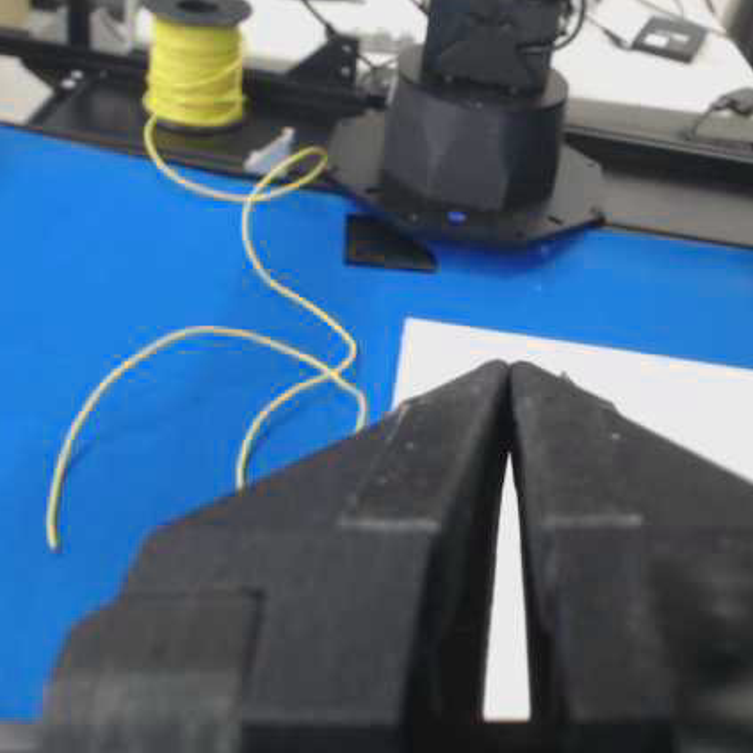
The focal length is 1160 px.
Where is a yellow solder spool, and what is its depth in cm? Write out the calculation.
Pixel: (198, 56)
Endpoints: (147, 59), (242, 62)
Apparent span = √((242 - 147)² + (62 - 59)²) = 95 px
Actual span ≈ 5.7 cm
Depth = focal length · actual span / apparent span = 1160 · 5.7 / 95 = 69.6 cm
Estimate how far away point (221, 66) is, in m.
0.718
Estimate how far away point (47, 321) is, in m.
0.526
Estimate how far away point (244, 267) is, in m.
0.587
